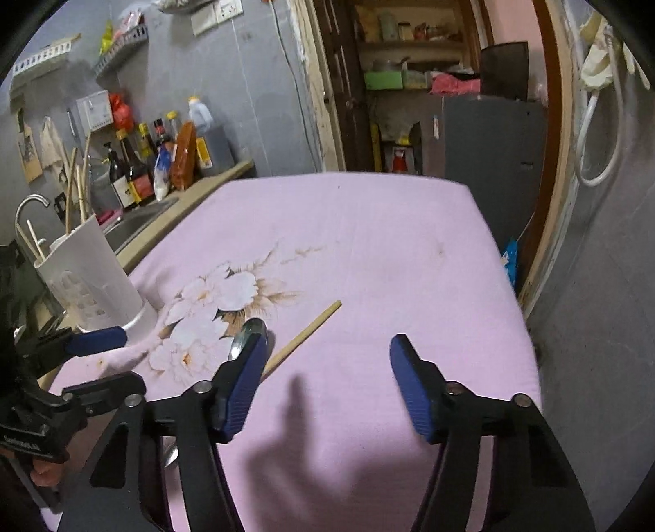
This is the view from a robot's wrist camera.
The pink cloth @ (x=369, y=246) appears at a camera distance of 24.7 cm.
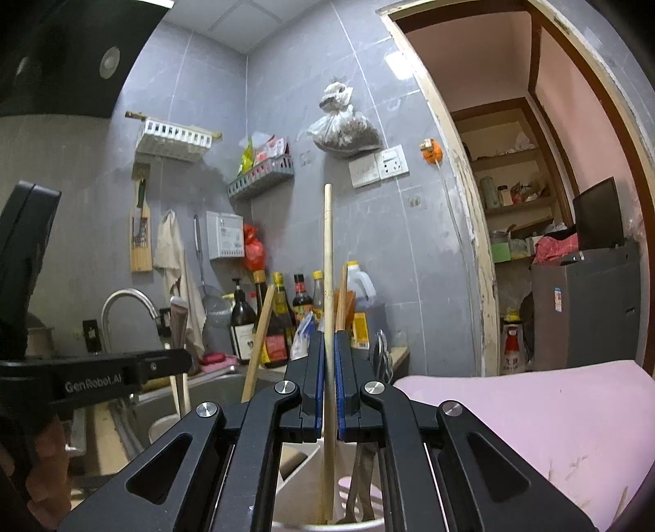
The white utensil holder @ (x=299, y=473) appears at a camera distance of 10.7 cm.
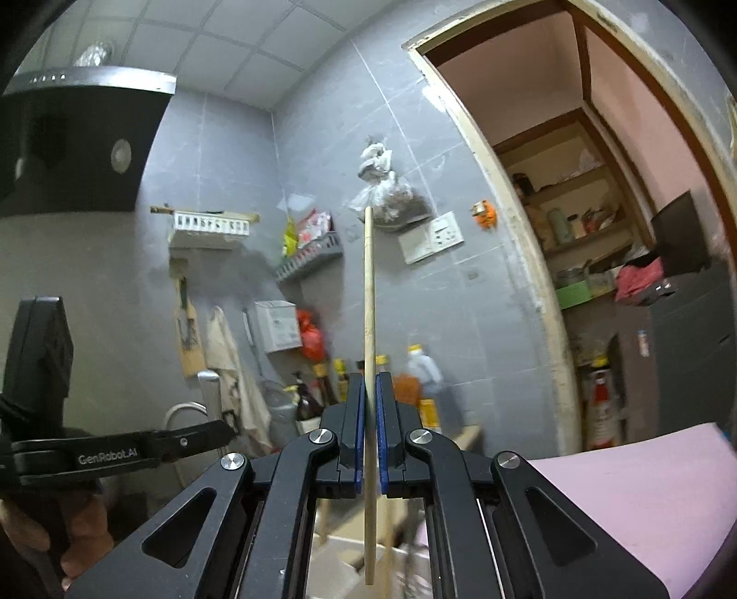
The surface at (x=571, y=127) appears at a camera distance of 126.7 cm.
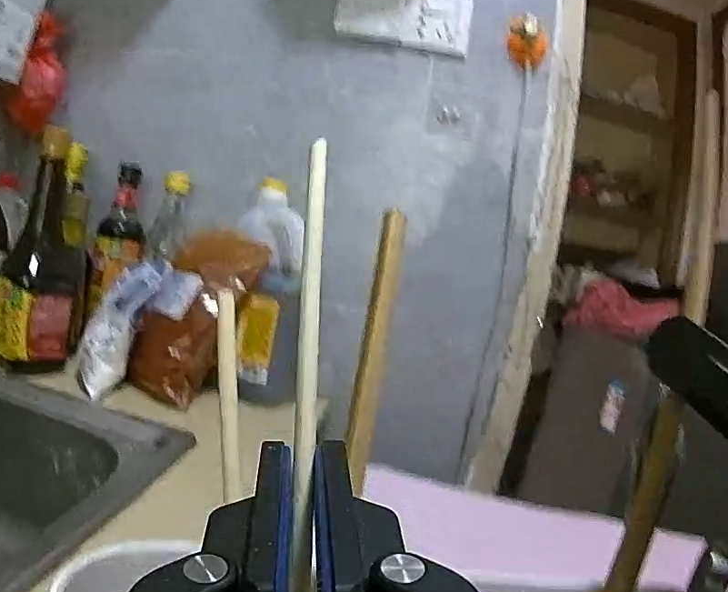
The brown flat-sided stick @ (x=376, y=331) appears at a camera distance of 16.6 cm.
